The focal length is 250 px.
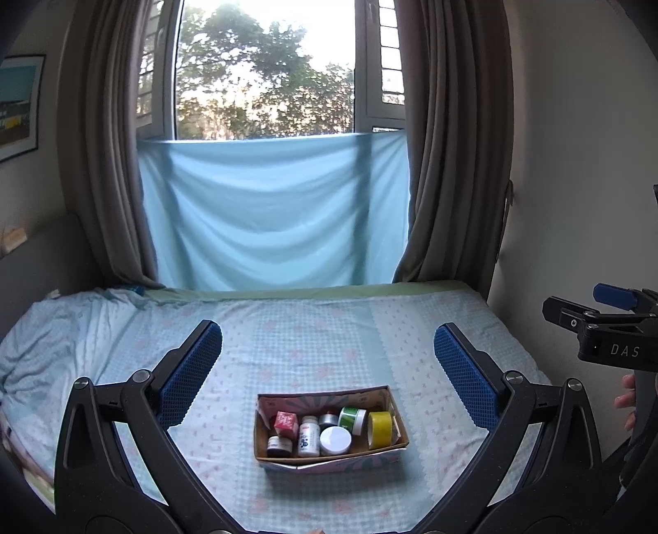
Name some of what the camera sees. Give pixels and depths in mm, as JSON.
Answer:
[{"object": "small silver tin", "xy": [327, 419], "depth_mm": 502}, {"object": "yellow tape roll", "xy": [380, 429], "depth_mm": 435}, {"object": "white bottle", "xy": [309, 440], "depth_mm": 448}, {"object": "dark jar", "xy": [279, 446], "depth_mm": 422}, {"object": "white-lidded jar", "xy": [335, 440], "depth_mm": 440}, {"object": "red cube", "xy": [285, 423], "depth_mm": 436}]

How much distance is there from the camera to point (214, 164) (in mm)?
997

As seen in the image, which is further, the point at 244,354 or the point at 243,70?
the point at 243,70

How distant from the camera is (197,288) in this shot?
1257 millimetres

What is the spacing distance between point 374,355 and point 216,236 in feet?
2.912

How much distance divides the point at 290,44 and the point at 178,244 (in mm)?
1112

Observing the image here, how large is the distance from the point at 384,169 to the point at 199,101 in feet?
3.013

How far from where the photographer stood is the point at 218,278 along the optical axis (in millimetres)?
1233

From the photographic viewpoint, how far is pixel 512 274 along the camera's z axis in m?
0.927

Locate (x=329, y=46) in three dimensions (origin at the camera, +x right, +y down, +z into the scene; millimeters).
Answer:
(-1, -911, 849)

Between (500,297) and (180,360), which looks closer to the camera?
(180,360)

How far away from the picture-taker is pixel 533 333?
0.769 metres

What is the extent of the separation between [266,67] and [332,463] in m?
1.362

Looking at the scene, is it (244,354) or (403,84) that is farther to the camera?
(403,84)

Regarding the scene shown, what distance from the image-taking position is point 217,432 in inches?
18.57

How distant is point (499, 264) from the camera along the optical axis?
101.3 centimetres

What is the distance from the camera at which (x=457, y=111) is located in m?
0.745

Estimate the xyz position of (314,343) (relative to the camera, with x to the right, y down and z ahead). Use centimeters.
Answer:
(-4.7, 29.7, 78.1)
